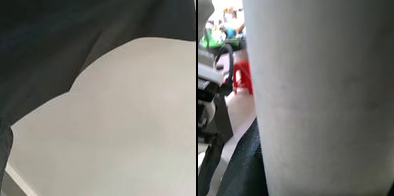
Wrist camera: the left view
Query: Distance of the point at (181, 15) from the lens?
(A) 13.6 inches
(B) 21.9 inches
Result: B
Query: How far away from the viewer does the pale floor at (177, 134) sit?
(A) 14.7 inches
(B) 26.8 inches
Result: B
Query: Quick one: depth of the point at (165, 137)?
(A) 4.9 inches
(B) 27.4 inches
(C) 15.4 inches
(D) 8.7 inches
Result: B
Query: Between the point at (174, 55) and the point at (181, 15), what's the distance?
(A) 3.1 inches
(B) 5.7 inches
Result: A
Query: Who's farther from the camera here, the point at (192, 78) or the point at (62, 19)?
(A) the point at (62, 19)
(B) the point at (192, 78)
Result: B
